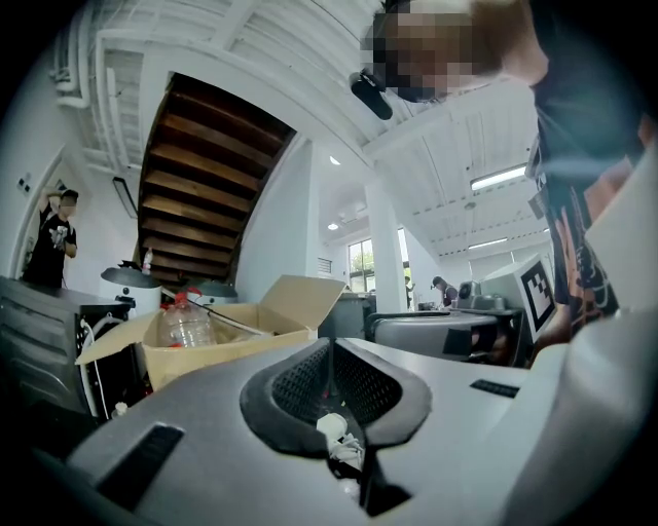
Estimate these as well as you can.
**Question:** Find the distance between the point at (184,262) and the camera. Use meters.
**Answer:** Around 1.71 m.

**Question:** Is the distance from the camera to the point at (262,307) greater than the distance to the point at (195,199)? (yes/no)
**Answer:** No.

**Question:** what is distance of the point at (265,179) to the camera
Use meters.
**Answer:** Around 1.49 m.

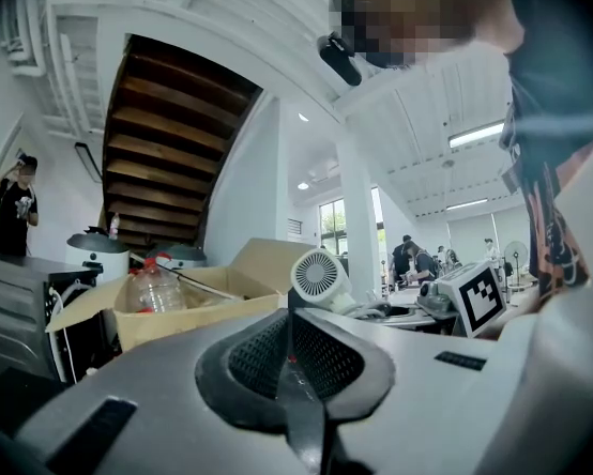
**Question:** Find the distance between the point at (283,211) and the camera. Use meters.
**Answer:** Around 0.99 m.

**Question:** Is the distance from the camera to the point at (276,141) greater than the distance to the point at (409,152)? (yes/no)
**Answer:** No.

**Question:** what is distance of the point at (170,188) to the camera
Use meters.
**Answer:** Around 1.60 m.

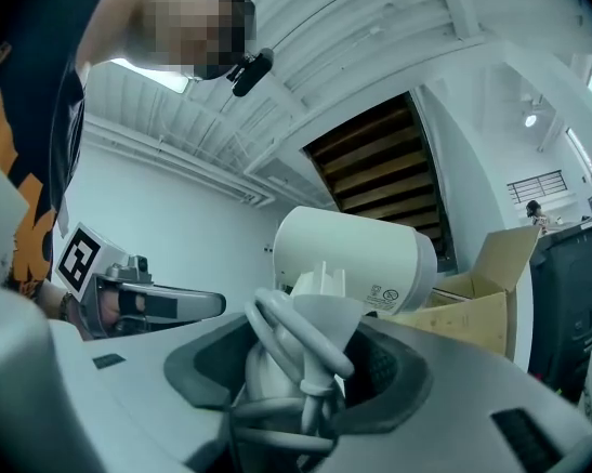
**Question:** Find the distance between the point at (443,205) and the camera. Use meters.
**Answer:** Around 1.94 m.

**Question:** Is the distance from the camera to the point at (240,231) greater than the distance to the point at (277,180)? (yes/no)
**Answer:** Yes.

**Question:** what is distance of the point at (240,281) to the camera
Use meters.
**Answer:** Around 2.46 m.

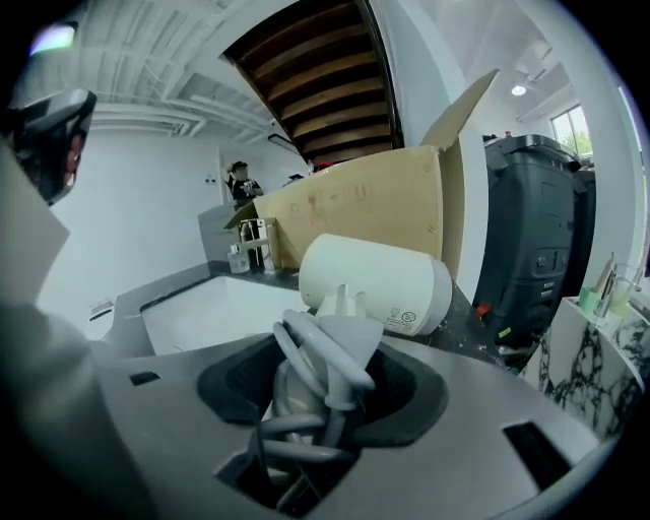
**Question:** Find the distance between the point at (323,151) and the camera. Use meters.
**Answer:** Around 1.96 m.

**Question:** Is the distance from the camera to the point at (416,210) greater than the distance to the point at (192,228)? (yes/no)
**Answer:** No.

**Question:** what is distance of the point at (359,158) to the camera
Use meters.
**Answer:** Around 0.29 m.

